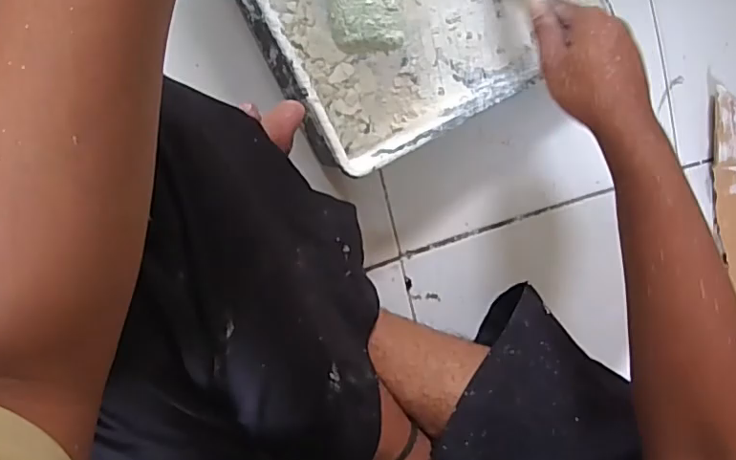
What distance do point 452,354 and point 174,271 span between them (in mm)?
287

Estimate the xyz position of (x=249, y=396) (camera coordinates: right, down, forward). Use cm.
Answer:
(-7.1, 9.7, 33.6)

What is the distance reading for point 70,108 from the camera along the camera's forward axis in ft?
0.558

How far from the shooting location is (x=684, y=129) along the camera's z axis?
0.671 metres

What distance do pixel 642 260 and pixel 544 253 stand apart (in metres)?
0.235

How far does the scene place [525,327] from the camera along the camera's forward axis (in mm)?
519

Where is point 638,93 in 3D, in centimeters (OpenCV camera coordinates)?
(20.3, -11.1, 41.1)

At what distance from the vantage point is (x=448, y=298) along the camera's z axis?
58.2cm

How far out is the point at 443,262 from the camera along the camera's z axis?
575 millimetres

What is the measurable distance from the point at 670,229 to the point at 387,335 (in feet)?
0.802

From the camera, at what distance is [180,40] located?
46.5 centimetres

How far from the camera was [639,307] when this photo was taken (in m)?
0.382

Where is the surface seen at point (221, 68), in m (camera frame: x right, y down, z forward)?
(-0.123, -0.139, 0.475)

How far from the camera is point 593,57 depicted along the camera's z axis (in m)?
0.409

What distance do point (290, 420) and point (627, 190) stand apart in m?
0.285

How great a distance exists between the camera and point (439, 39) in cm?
51.7
